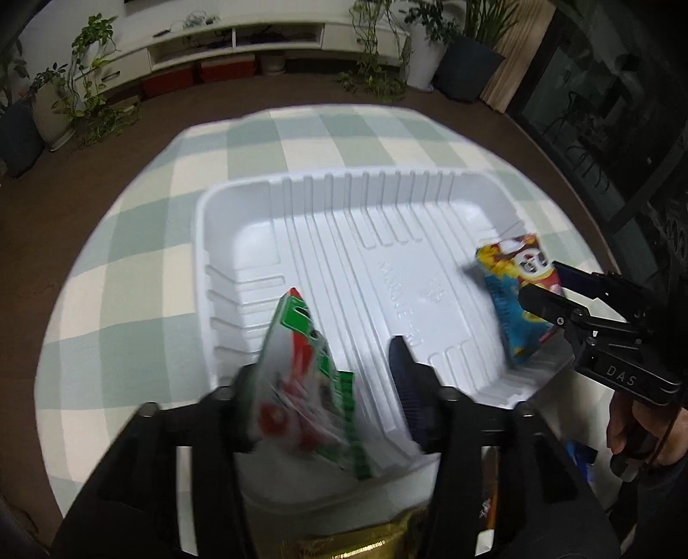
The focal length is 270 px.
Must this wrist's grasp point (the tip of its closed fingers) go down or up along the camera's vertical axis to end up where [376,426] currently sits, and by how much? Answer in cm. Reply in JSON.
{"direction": "down", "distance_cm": 4.7}

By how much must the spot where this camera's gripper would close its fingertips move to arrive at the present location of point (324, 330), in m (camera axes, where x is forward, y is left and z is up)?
(0.019, 0.007, 0.004)

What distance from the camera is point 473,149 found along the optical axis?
0.949 ft

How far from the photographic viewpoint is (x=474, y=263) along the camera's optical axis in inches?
7.59

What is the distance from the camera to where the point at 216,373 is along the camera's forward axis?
9.9 cm

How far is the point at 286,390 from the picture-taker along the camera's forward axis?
3.47 inches

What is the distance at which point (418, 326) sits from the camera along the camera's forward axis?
160 mm

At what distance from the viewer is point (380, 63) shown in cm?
127.5

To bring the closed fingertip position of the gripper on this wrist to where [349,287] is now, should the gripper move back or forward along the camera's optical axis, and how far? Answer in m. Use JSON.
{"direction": "forward", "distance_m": 0.035}

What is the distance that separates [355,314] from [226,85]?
164.9 cm

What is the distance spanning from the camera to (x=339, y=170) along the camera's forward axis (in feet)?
0.58

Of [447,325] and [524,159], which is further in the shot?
[524,159]

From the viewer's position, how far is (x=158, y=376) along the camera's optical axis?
0.12 m

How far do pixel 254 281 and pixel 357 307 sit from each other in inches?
2.52

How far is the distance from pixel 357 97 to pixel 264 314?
1509 millimetres

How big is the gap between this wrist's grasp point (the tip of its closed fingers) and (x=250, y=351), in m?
0.05

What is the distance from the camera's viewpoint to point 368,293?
16.5 cm

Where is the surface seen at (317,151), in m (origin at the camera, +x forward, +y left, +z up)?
(0.223, 0.017, 0.114)

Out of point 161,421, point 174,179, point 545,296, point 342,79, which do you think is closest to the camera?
point 161,421

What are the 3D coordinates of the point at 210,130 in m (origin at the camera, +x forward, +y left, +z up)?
(0.228, 0.133, 0.154)

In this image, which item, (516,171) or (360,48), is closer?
(516,171)

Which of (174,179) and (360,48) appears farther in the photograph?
(360,48)

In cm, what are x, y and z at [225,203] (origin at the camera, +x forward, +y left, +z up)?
(15.3, 7.0, 4.6)

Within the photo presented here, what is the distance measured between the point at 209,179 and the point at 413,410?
21.1 cm

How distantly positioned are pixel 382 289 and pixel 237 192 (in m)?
0.11

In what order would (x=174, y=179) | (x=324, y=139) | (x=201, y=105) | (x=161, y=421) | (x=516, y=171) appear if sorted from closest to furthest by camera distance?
(x=161, y=421) → (x=174, y=179) → (x=324, y=139) → (x=516, y=171) → (x=201, y=105)

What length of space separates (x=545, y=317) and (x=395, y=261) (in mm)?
111
